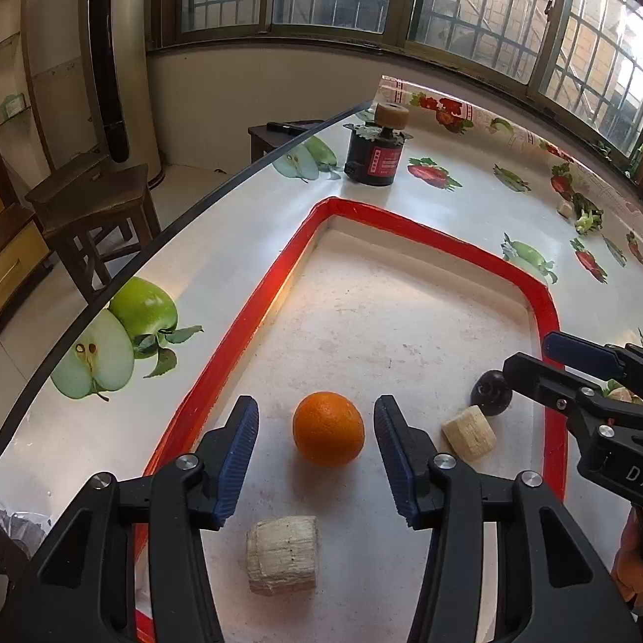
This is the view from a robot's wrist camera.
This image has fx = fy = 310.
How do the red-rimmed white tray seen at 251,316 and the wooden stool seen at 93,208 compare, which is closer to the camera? red-rimmed white tray
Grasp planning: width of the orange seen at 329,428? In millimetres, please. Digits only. 32
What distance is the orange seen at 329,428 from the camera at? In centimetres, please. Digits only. 12.3
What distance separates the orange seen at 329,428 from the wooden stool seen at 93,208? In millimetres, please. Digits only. 987
